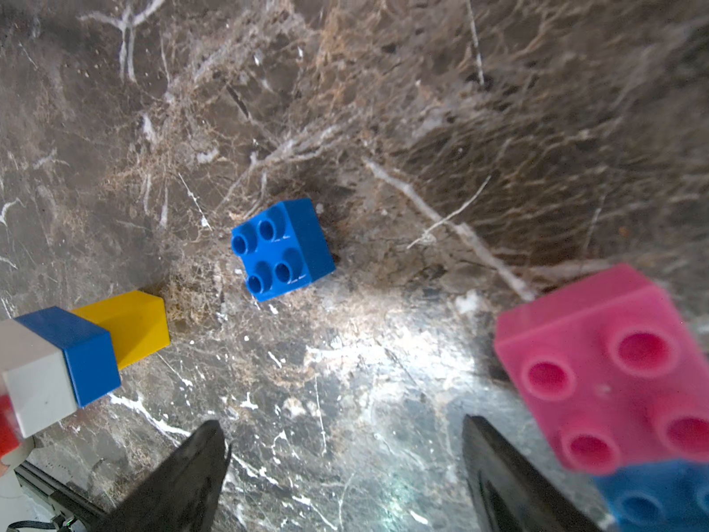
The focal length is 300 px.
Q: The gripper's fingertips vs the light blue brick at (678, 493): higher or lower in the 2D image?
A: higher
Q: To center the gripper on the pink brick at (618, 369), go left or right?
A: right
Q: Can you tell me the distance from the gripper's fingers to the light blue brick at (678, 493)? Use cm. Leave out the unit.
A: 8.5
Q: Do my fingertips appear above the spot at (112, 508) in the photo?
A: yes
